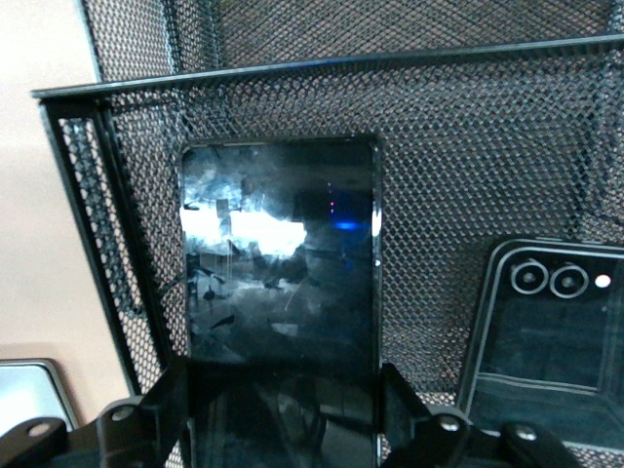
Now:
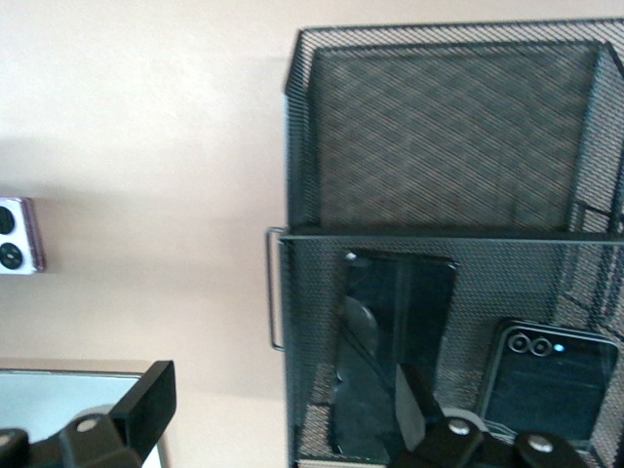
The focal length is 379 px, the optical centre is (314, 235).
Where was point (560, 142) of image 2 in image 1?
out of view
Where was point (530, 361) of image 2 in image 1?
[550, 307]
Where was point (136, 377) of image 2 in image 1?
[38, 365]
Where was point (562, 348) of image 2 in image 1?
[608, 281]
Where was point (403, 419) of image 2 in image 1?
on the gripper
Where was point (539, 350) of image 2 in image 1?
[566, 288]
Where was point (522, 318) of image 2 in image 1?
[531, 235]
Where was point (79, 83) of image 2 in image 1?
out of view
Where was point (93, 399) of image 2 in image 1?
out of view
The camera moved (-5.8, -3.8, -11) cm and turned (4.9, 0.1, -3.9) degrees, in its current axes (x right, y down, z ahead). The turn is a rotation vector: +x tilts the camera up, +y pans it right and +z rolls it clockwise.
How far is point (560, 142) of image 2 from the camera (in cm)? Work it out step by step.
Match in image 1: out of view, so can't triangulate
Estimated depth ≈ 33.4 cm
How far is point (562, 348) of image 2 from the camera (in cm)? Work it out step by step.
Match in image 1: (608, 281)
Lens distortion: small
Corrected for the turn = (608, 281) rotated by (-4.9, -0.1, 3.9) degrees = (607, 335)
Shift in x = 607 - 562 = 45 px
Pixels from centre = 607 - 314 = 293 px
Depth = (focal length * move right - pixels from centre * move ahead) / shift = (379 * (-5.8) - 293 * (-11)) / 45 = (-2198.2 - (-3223)) / 45 = 1024.8 / 45 = 22.8 cm
